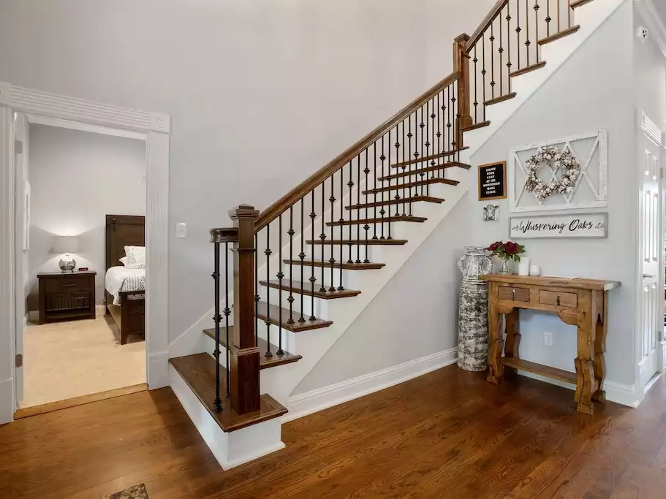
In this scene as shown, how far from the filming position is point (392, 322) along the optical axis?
2.92 meters

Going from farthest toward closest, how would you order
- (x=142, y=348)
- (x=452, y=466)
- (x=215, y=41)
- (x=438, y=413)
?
1. (x=142, y=348)
2. (x=215, y=41)
3. (x=438, y=413)
4. (x=452, y=466)

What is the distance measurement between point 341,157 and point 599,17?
220cm

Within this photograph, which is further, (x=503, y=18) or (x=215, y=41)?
(x=503, y=18)

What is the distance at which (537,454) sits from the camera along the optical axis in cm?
193

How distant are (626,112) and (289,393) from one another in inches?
119

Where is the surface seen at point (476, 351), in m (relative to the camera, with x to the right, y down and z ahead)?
(1.27, 0.91, 3.16)

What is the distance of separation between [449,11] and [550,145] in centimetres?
311

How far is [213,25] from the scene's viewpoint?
10.3 ft

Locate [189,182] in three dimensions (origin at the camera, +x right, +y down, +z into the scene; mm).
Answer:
(-1204, -565, 3069)

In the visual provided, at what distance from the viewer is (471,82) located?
4.74 meters

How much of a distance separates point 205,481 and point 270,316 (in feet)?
3.70

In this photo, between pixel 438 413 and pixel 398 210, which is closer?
pixel 438 413

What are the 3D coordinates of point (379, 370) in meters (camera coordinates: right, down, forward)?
(0.37, 0.95, 2.84)

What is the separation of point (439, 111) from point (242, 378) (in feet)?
11.3

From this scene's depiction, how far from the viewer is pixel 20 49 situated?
246 centimetres

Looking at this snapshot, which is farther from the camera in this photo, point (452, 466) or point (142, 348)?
point (142, 348)

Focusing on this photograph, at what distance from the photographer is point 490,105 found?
3.31m

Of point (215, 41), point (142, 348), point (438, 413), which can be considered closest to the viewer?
point (438, 413)

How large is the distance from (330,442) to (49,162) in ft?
20.9

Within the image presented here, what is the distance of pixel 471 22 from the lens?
15.9 feet

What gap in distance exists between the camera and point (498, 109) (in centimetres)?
324

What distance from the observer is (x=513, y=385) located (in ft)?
9.47
